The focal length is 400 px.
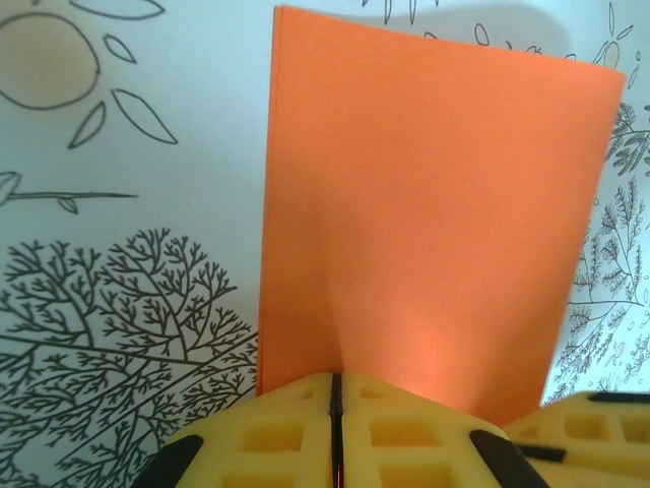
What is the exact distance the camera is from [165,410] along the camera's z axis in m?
0.072

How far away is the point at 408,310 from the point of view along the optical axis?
99 millimetres

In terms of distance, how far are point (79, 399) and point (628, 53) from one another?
0.586 feet

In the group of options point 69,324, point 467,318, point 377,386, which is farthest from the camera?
point 467,318

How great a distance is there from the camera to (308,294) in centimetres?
8.2

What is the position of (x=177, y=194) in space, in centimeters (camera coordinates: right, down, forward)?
(-2.4, -0.8, 6.4)

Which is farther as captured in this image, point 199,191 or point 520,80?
point 520,80

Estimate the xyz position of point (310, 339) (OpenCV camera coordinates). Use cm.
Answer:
(-0.4, 2.0, 8.6)

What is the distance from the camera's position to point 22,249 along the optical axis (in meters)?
0.054

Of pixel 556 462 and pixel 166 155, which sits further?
pixel 556 462

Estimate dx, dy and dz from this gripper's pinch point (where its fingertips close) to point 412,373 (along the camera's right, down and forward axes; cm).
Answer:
(2.1, 0.1, 1.4)

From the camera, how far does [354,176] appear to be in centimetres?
8.1

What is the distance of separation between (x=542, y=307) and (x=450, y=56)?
0.095 m

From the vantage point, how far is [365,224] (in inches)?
3.35

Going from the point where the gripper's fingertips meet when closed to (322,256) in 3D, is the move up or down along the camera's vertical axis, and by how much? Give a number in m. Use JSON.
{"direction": "up", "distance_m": 0.032}

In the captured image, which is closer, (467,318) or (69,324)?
(69,324)

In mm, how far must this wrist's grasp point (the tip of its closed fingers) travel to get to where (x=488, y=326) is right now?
55

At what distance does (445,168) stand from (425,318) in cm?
3.9

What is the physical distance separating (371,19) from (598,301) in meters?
0.160

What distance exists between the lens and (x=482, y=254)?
0.357 ft

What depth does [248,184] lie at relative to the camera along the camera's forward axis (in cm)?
7.0

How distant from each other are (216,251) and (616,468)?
0.342 feet

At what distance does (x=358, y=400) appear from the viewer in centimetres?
7.5

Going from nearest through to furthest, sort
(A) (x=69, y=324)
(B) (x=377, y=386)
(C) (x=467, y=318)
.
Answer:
1. (A) (x=69, y=324)
2. (B) (x=377, y=386)
3. (C) (x=467, y=318)

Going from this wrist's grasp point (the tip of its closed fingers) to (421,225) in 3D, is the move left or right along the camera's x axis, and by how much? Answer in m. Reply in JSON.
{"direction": "right", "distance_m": 0.020}

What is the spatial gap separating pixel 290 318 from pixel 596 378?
0.186 metres

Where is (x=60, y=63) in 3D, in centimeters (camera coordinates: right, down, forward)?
(-3.5, -2.4, 5.2)
